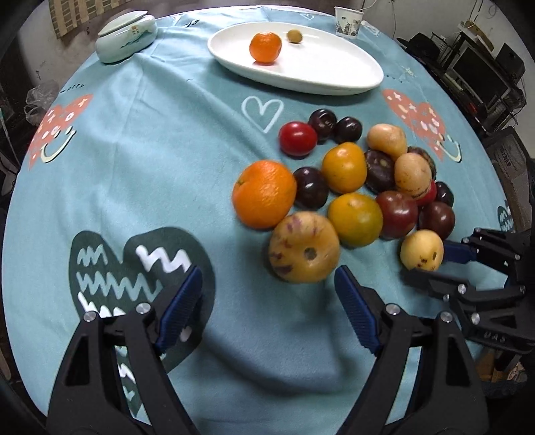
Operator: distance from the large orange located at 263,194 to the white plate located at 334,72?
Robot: About 24.3 centimeters, straight-line.
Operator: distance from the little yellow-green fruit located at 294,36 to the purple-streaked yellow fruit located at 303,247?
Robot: About 35.8 centimeters, straight-line.
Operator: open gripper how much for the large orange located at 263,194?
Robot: 3.8 centimeters, roughly.
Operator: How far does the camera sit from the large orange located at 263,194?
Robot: It's 11.8 centimeters away.
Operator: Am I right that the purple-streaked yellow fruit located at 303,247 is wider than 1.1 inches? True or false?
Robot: True.
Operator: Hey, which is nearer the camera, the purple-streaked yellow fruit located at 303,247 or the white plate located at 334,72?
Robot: The nearer one is the purple-streaked yellow fruit.
